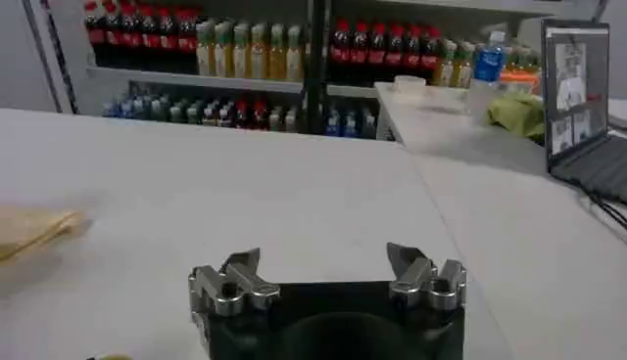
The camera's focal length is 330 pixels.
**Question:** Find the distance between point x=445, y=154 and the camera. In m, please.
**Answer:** roughly 0.619m

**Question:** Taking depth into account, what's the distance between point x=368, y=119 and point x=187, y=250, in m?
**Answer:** roughly 1.181m

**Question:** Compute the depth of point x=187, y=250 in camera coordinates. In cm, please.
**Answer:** roughly 33.2cm

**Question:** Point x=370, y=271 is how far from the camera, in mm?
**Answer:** roughly 326mm

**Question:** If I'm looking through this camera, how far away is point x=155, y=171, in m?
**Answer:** roughly 0.469m

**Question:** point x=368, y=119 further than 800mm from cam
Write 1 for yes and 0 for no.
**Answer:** 1

